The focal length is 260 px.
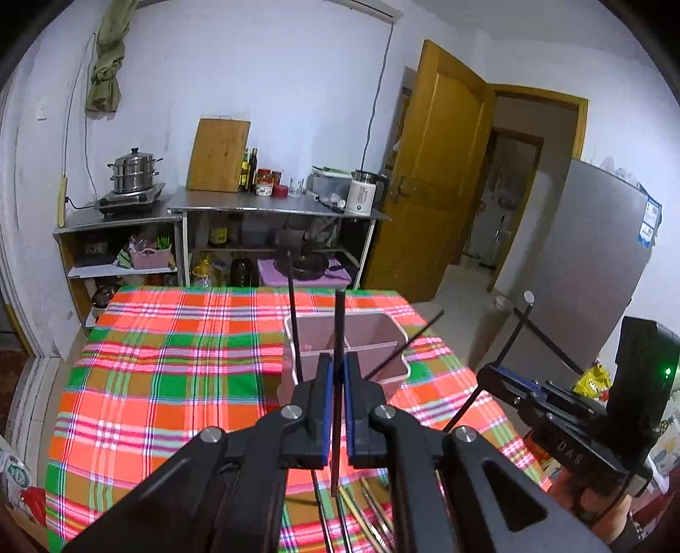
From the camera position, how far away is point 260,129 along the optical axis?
130.3 centimetres

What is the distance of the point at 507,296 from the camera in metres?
2.64

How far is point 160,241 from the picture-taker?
1.03 metres

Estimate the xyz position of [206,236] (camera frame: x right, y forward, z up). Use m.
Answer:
(-0.769, 1.393, 0.329)

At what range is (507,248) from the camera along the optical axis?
258.3 cm

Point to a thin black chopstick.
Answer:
(339,323)

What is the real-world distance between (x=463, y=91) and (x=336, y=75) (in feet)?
2.83

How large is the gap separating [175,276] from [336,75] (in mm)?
1574

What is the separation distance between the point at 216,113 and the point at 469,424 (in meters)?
1.74

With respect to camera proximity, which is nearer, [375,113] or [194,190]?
[194,190]

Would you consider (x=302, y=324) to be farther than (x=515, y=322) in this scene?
No

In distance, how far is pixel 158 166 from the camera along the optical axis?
45.23 inches

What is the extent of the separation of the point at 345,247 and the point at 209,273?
92.0 centimetres

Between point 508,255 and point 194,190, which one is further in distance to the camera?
point 508,255

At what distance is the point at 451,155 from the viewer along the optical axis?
1499 millimetres

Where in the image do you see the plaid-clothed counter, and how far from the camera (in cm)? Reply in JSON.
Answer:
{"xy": [169, 382], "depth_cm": 31.7}

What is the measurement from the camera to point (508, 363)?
1.01 m

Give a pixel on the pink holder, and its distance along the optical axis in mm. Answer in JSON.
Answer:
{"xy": [391, 340], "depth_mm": 350}

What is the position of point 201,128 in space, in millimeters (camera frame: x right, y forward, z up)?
(-773, 1139, 942)

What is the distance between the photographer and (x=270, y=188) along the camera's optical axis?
1.40 m
